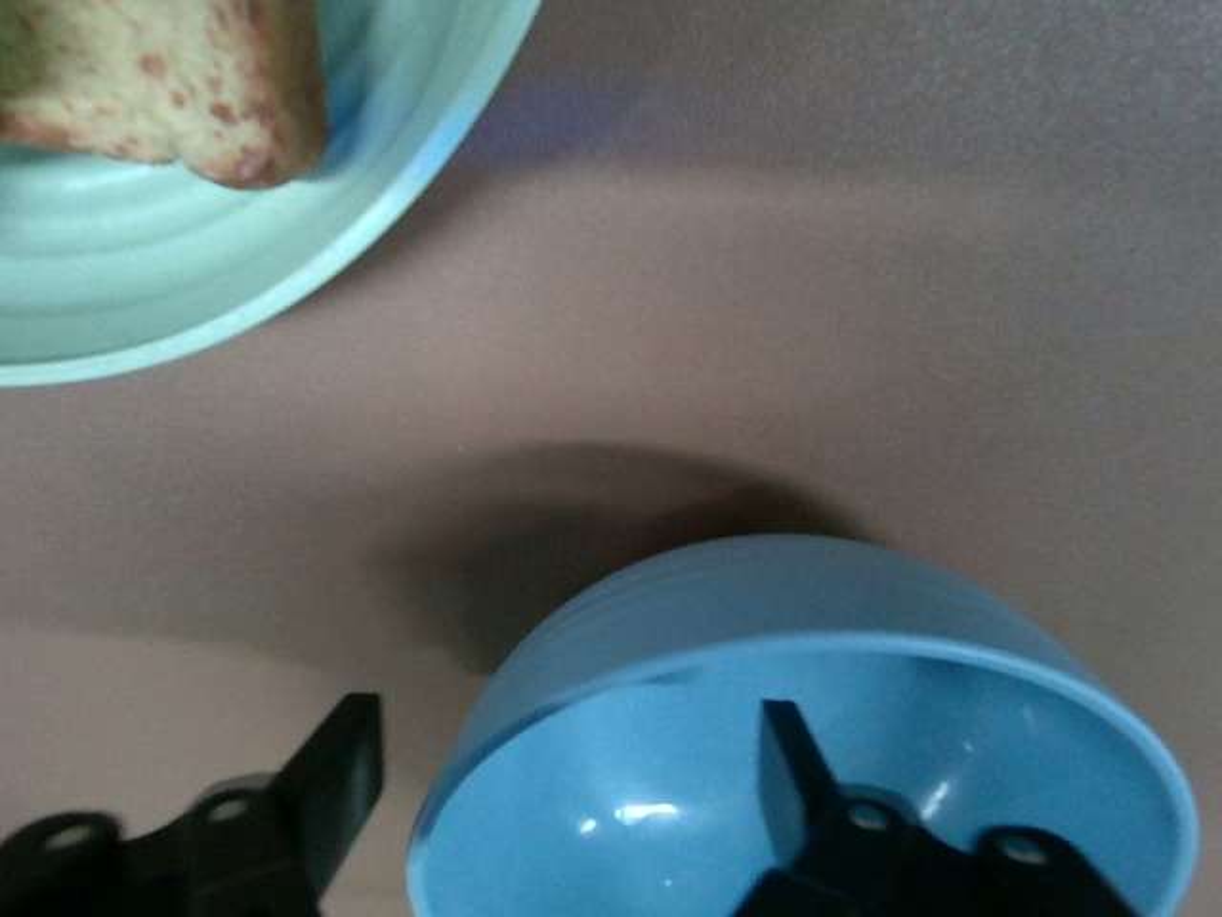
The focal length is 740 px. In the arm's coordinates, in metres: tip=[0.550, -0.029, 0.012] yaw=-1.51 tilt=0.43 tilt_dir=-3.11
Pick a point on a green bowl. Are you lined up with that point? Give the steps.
Green bowl: at (134, 266)
Going straight down, the gripper lands at: (572, 725)
Gap right in the image ≈ -0.063 m
Gap up in the image ≈ 0.107 m
Image right, in the arm's axes = (cos(yaw), sin(yaw)) = (cos(-1.51), sin(-1.51)) = (0.061, -0.998)
Image up, in the arm's axes = (-sin(yaw), cos(yaw)) = (0.998, 0.061)
Move = gap right × image right + gap up × image up = -0.063 × (0.061, -0.998) + 0.107 × (0.998, 0.061) = (0.103, 0.069) m
New position = tip + move = (0.550, -0.029) + (0.103, 0.069) = (0.653, 0.040) m
Length of the move = √(0.103² + 0.069²) = 0.124 m
Lined up (within 0.02 m)? 0.124 ≥ 0.02, so no
